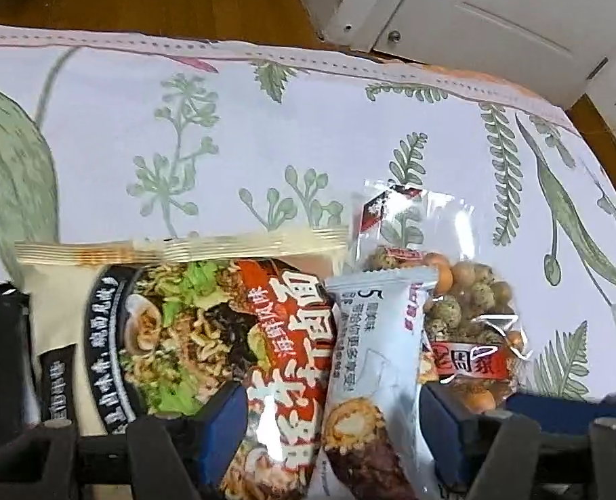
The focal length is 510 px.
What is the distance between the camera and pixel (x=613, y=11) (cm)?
124.4 centimetres
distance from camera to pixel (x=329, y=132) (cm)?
34.5 centimetres
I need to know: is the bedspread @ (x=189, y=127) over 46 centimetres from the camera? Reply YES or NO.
NO
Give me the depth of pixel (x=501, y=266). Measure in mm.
332 millimetres
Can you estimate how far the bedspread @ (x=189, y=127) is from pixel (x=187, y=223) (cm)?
7.4 centimetres
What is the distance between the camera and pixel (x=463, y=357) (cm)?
25.0 centimetres
